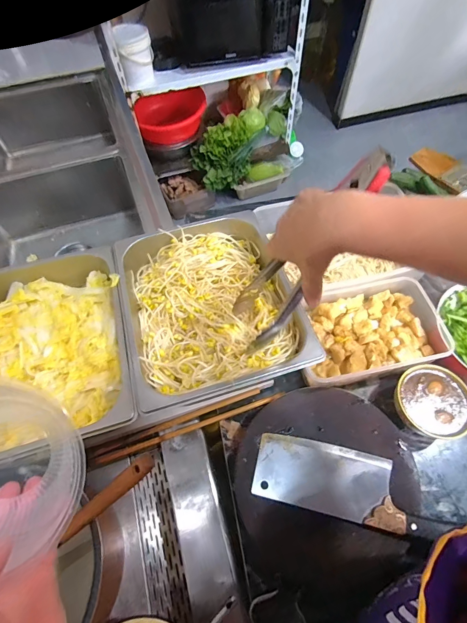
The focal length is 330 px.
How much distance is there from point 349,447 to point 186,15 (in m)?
1.897

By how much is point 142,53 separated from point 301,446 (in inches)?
64.45

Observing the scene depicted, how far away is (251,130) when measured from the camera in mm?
1738

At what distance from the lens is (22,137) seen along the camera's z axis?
1.206m

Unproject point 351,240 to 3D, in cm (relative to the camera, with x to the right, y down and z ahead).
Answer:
(9.7, -5.9, 26.9)

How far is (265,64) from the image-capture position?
1.557 meters

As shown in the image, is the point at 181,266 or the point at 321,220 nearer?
the point at 321,220

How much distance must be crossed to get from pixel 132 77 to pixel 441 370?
157.4 centimetres

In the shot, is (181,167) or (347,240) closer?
(347,240)

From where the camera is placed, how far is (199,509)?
0.462 m

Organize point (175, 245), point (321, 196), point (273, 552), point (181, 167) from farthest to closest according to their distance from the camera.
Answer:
1. point (181, 167)
2. point (175, 245)
3. point (273, 552)
4. point (321, 196)

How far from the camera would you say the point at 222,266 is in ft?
1.980

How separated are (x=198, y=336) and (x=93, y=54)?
4.537 ft

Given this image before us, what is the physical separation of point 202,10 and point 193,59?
185 millimetres

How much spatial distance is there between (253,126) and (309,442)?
1.724 meters

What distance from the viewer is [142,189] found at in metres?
0.823

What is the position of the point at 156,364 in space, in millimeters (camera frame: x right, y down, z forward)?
(-112, 76, 474)

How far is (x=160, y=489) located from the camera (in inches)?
20.41

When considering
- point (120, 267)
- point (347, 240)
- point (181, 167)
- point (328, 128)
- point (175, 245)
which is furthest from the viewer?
point (328, 128)

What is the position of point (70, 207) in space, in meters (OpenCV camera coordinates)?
(-0.507, -0.324, 1.017)

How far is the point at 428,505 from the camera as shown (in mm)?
475

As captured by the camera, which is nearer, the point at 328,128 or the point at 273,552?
the point at 273,552

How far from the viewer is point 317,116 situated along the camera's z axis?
245.9 centimetres
